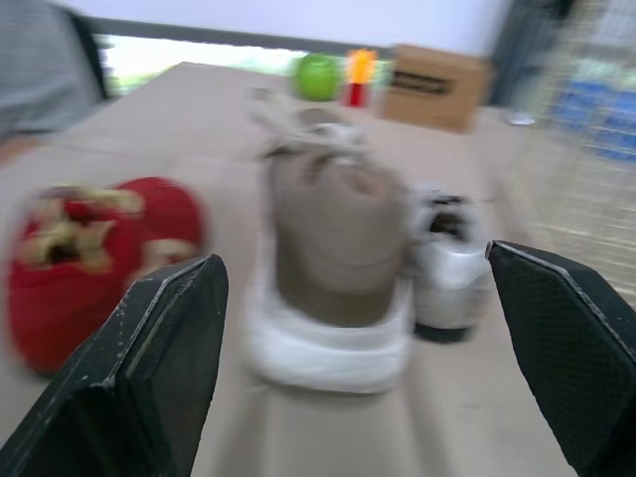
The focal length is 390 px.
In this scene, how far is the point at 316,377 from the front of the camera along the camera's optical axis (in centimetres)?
17.7

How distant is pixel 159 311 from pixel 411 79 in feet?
1.724

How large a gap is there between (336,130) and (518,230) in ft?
0.606

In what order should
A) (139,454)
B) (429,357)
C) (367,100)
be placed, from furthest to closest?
(367,100) → (429,357) → (139,454)

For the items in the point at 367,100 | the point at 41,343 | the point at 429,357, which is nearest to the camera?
the point at 41,343

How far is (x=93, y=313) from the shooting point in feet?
0.547

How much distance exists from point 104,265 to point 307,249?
9.1 centimetres

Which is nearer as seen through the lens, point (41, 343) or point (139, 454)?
point (139, 454)

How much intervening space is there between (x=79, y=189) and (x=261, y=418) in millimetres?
141

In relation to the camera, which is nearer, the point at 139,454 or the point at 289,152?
the point at 139,454

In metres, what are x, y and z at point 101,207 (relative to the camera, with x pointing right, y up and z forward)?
(-0.108, 0.017, 0.193)

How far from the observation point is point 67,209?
182mm

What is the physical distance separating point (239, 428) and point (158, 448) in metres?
0.122

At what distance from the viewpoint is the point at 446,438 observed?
7.04 inches

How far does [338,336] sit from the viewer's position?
0.562 ft

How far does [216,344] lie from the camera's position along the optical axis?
0.089 meters

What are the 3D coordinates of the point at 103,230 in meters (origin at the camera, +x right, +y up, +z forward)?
(-0.102, 0.006, 0.184)

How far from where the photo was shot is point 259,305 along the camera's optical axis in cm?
18.8

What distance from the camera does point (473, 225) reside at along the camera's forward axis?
0.226 m

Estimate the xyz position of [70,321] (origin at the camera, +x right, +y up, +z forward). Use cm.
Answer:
(-10.2, -3.2, 16.0)

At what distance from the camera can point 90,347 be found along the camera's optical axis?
6.0 cm

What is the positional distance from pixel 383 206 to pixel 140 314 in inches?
4.47
